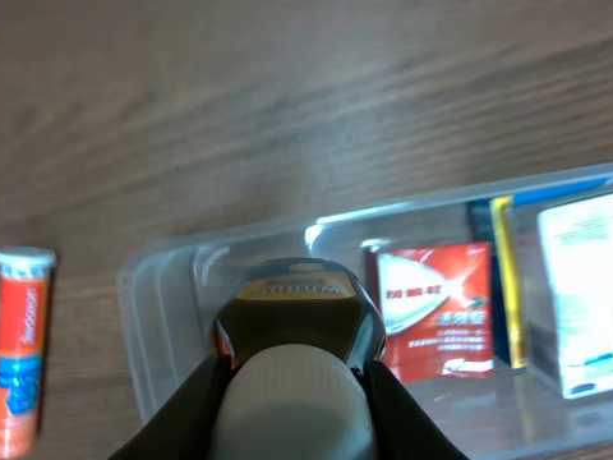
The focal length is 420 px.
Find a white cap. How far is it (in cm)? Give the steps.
Location: (295, 414)
Opposite edges: (222, 402), (365, 402)
Apparent size = 365 - 222 = 143 px
Physical size ≈ 2.6 cm
Depth = focal length × physical size / apparent size = 420 × 2.6 / 143 = 7.6 cm
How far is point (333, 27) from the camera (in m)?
0.281
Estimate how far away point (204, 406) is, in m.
0.071
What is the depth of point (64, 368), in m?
0.293
